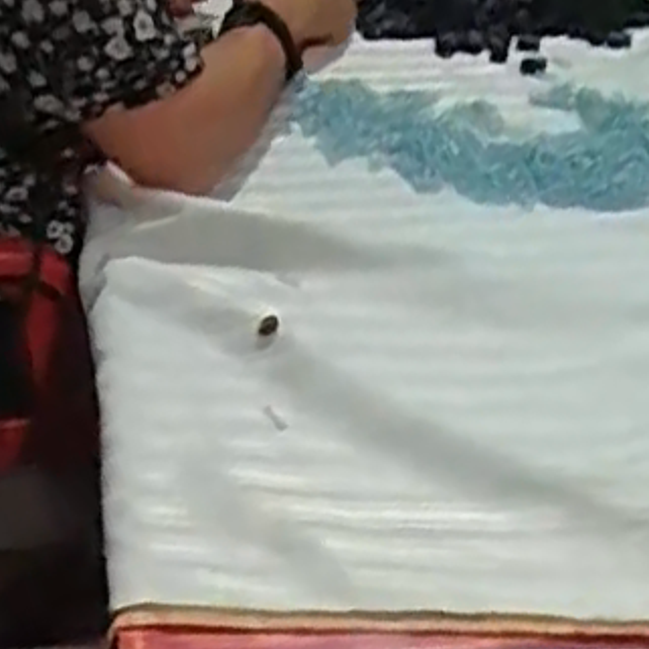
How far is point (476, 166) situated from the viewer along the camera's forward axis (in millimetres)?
833

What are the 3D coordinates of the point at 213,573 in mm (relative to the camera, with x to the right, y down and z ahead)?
(-51, 114, 539)

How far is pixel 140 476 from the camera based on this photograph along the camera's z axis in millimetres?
588

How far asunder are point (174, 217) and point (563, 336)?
24.1 cm

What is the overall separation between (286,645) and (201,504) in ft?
0.291

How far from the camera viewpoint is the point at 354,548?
0.557 metres

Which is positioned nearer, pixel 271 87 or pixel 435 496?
pixel 435 496

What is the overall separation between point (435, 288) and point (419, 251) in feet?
0.129

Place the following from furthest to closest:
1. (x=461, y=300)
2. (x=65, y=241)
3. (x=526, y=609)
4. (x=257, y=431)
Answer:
(x=65, y=241) > (x=461, y=300) > (x=257, y=431) > (x=526, y=609)

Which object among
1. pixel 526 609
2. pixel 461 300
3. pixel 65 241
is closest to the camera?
pixel 526 609

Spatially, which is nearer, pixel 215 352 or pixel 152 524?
pixel 152 524

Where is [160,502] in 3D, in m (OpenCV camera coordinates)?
(-0.080, 0.087, 0.575)

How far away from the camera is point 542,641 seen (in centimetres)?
51.5

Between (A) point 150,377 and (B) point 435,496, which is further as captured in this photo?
(A) point 150,377

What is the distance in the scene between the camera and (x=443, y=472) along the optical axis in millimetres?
590

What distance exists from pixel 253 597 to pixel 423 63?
22.01 inches

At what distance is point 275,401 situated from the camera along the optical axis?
0.632m

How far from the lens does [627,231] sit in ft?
2.594

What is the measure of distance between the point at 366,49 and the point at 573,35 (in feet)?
0.551

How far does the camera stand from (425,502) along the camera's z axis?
0.577 m

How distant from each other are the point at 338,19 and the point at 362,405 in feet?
1.481

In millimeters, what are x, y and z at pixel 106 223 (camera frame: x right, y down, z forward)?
(-138, -64, 751)

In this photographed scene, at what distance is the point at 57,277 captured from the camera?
770 millimetres
